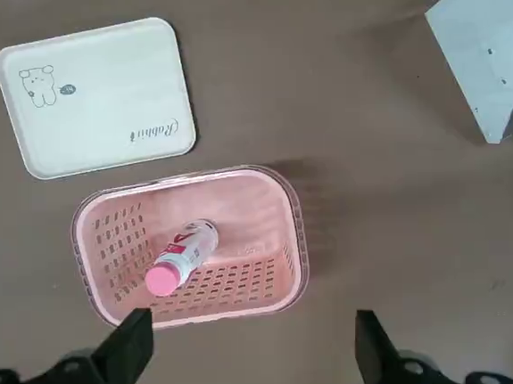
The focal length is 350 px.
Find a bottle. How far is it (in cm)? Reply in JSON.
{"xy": [194, 242], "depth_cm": 50.2}
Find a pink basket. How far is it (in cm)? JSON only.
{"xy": [256, 273], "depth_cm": 56.1}
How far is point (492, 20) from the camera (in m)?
0.418
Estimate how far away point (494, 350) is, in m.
0.643
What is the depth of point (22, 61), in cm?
57.2
